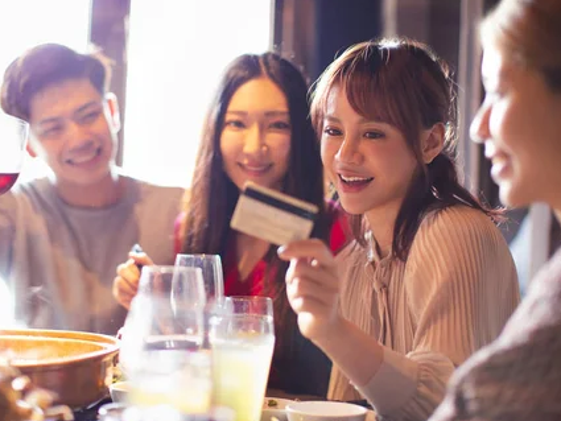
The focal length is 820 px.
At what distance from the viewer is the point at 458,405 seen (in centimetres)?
87

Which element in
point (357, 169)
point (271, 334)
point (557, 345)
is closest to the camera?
point (557, 345)

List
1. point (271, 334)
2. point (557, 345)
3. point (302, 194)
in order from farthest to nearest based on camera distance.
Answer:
point (302, 194) > point (271, 334) > point (557, 345)

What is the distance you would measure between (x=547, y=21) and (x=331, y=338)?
1.87ft

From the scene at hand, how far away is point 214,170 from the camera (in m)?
2.32

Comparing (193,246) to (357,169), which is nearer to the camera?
(357,169)

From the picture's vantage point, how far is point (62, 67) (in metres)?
2.47

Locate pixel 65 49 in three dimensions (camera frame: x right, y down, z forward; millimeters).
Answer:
(-666, -499, 2498)

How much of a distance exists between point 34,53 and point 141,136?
1179 millimetres

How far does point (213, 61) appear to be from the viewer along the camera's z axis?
3712mm

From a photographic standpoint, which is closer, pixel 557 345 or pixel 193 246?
pixel 557 345

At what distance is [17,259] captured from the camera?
255cm

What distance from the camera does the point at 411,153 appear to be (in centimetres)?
168

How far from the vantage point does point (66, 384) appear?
112 centimetres

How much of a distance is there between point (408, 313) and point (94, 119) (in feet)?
4.15

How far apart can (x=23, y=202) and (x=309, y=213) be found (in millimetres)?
1748

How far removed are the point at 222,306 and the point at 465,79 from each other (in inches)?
98.7

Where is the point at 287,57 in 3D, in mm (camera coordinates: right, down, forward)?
(20, -459, 2446)

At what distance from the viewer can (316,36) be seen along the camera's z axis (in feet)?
12.2

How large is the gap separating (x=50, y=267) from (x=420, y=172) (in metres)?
1.35

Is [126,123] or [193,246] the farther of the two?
[126,123]

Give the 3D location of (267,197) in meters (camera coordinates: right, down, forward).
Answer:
(-0.02, -0.02, 1.05)

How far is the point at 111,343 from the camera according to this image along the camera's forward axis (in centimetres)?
132
